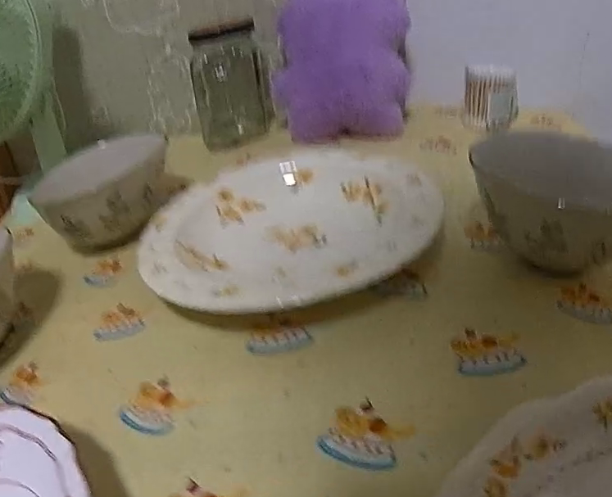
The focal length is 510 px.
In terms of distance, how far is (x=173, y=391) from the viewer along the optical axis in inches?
10.30

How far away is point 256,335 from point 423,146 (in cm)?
29.7

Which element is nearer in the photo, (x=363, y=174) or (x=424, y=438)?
(x=424, y=438)

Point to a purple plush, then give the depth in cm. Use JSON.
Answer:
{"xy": [346, 50], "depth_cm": 48.9}

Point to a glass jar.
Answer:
(228, 91)

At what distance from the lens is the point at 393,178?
0.37 metres

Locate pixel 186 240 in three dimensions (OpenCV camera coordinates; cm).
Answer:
(-8.5, -0.9, 35.3)

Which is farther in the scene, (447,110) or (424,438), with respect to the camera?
(447,110)

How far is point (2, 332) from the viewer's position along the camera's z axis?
0.31 metres

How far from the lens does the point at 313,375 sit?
0.833 feet

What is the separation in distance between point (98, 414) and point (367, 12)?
0.44 m

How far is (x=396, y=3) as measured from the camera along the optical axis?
49.3 cm

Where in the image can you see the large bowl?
(567, 201)

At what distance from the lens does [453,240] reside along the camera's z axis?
0.34 meters

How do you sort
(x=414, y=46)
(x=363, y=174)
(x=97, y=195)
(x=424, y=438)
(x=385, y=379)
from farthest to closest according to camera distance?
(x=414, y=46), (x=363, y=174), (x=97, y=195), (x=385, y=379), (x=424, y=438)

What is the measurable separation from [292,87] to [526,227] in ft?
1.09

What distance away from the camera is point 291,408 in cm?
23.7

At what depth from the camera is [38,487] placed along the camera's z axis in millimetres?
205

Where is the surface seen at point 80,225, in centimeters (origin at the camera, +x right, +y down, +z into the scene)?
(-17.7, -2.9, 37.2)

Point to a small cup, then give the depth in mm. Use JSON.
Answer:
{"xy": [489, 95], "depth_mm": 509}

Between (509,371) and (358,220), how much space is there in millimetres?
168

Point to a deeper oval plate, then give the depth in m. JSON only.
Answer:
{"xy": [292, 230], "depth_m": 0.375}
